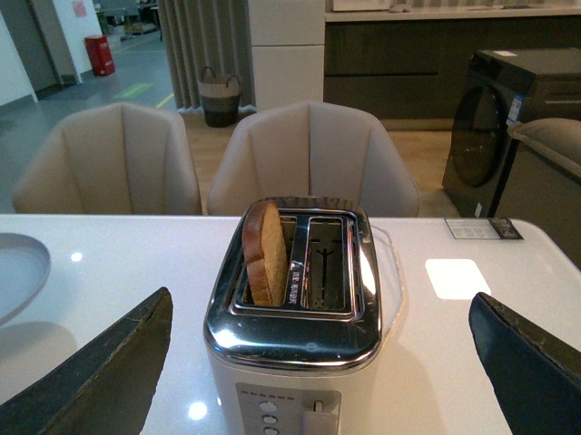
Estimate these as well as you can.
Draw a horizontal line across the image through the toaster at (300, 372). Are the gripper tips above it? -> Yes
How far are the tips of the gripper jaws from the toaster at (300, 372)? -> About 19 cm
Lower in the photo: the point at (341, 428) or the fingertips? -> The point at (341, 428)
